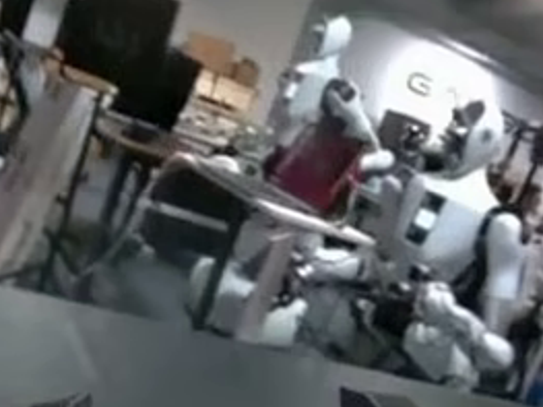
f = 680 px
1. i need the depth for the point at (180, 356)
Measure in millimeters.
572 mm
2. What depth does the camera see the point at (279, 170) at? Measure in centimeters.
213.7 cm
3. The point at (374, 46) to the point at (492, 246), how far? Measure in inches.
181.4 in
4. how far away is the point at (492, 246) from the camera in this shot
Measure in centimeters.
200.1 cm
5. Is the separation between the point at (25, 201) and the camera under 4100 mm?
yes
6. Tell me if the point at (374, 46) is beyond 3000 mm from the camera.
yes
